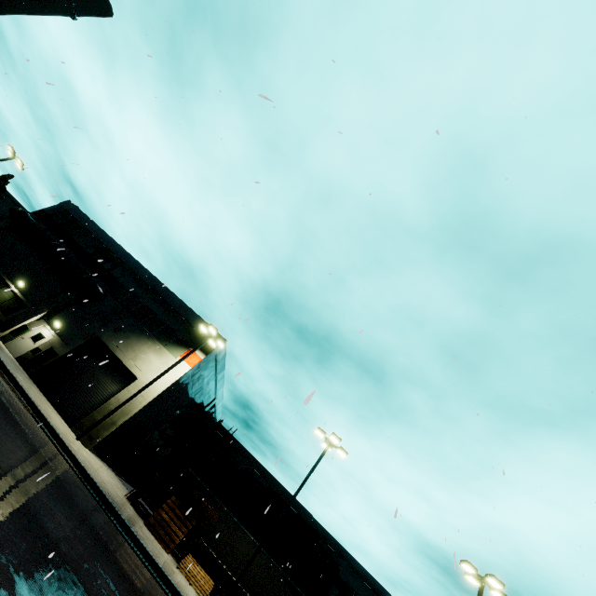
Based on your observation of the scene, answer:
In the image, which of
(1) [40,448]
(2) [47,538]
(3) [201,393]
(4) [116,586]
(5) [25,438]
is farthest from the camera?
(3) [201,393]

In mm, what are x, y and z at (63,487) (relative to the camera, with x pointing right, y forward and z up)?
(-7172, 9125, -5803)

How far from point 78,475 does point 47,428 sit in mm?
2765

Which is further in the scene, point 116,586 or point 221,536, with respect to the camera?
point 221,536

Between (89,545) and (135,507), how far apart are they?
36.1 ft

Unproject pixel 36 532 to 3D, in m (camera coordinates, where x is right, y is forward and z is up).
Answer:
(-4.86, 5.54, -4.36)

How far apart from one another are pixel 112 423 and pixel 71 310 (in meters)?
10.2

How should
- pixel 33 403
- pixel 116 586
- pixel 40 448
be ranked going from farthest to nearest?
pixel 33 403 → pixel 40 448 → pixel 116 586

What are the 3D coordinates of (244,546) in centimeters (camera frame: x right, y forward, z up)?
(-391, 2177, -1813)

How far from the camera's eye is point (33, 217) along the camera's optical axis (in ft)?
92.3

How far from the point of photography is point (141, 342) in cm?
2292

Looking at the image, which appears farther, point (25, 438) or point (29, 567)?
point (25, 438)

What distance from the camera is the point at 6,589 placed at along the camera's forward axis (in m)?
3.75

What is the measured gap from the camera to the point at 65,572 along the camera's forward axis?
17.6ft

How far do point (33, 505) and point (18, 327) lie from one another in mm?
21190

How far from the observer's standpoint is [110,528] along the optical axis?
34.0 feet

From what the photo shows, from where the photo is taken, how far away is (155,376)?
21516 millimetres

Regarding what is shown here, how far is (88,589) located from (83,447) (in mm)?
14033

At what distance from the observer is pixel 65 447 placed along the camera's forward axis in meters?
12.6

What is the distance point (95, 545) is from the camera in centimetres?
779

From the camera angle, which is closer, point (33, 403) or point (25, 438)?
point (25, 438)

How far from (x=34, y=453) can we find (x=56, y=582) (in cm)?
586

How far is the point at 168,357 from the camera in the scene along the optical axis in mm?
22641
